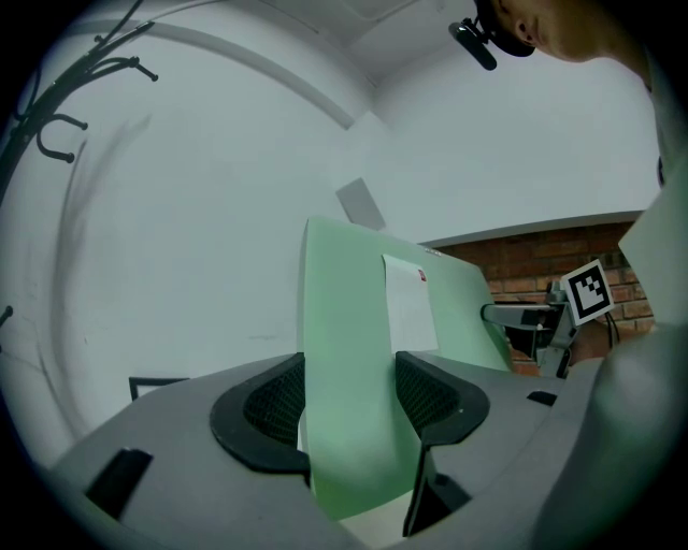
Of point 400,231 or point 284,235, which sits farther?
point 400,231

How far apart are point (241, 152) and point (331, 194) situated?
36.8 cm

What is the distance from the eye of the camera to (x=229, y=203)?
1.201 feet

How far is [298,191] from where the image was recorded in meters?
0.524

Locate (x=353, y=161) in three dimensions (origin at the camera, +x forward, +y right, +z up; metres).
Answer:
(0.641, 0.021, 0.499)

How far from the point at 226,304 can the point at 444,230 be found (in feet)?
2.290

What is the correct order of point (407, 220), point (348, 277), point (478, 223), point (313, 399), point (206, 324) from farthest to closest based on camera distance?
point (407, 220) > point (478, 223) > point (206, 324) > point (348, 277) > point (313, 399)

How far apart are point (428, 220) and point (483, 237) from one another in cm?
20.4

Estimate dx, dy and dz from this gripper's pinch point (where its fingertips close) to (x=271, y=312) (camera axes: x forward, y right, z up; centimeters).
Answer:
(32.3, -22.7, -5.6)

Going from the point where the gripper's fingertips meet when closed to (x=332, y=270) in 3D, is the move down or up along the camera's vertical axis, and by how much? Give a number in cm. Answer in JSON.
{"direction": "up", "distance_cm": 5.6}

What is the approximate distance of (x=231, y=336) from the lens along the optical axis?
34.8 cm

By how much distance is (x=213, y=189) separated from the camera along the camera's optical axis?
333mm

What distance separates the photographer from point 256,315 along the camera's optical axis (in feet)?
1.318

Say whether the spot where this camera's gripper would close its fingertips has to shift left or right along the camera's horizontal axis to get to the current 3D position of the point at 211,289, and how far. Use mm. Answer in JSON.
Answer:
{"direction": "left", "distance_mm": 341}

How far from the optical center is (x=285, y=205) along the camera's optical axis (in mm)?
487

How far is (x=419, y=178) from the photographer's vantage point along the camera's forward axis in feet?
1.960

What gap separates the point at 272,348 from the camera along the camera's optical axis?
0.419 m

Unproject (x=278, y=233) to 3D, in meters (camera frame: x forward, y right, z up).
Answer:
(0.468, -0.211, 0.123)

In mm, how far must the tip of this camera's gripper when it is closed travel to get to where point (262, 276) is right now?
402

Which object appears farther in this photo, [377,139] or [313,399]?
[377,139]

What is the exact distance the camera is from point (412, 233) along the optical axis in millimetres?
594

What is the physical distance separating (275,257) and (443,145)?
2.649 ft

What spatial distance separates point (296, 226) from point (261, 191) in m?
0.153

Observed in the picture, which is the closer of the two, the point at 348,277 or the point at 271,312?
the point at 348,277

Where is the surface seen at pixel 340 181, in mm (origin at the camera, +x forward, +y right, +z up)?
(672, -36, 417)

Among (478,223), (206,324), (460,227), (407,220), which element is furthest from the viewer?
(407,220)

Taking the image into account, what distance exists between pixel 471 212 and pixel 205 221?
783 millimetres
